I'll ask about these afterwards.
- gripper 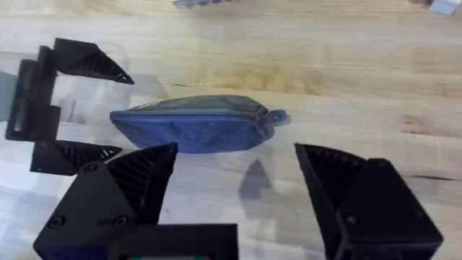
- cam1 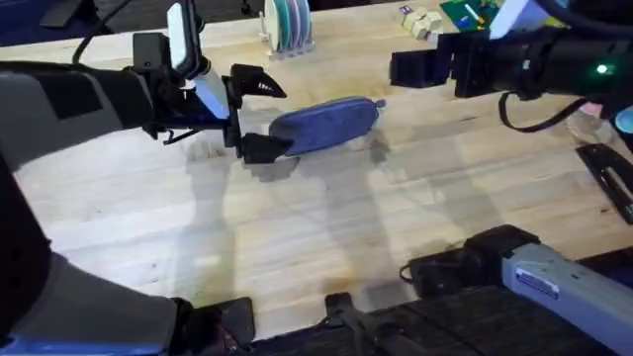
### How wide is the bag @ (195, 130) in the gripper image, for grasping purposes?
around 8.8cm

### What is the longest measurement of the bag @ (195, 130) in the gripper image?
around 24.9cm

